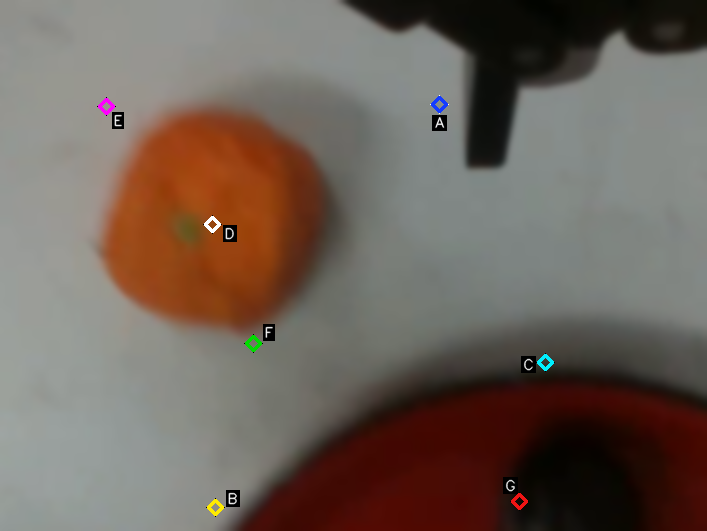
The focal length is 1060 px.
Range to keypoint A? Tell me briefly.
Somewhere near 320 mm.
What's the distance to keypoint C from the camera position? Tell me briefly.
Roughly 328 mm.
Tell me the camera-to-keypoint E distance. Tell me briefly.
Approximately 319 mm.
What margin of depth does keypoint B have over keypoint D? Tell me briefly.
It's 57 mm deeper.
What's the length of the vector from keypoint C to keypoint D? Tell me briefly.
The distance is about 117 mm.
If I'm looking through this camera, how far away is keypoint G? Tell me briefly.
Approximately 308 mm.
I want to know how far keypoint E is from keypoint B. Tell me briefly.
125 mm
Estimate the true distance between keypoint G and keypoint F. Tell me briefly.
roughly 93 mm
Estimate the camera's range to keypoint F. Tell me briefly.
Somewhere near 327 mm.
